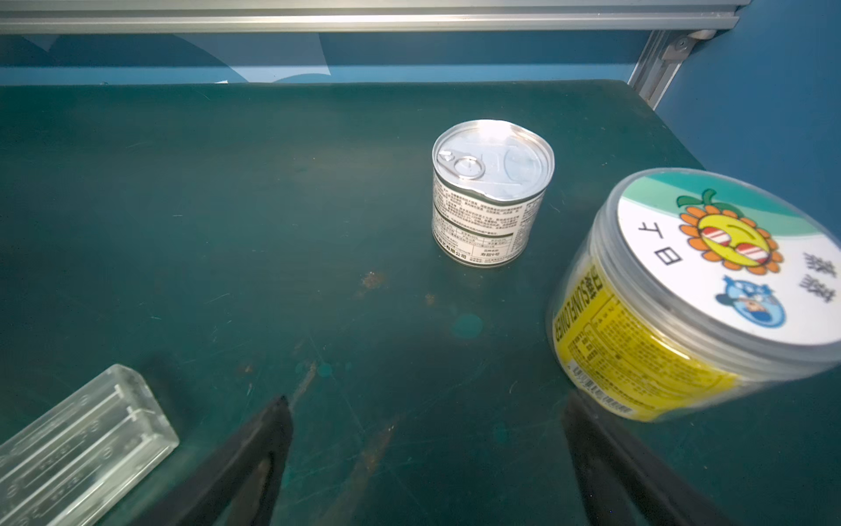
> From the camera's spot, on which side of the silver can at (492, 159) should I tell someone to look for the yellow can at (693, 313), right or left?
Right.
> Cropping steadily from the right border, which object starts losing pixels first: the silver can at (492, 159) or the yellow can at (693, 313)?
The yellow can.
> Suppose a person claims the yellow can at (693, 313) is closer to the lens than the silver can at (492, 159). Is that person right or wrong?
Right.
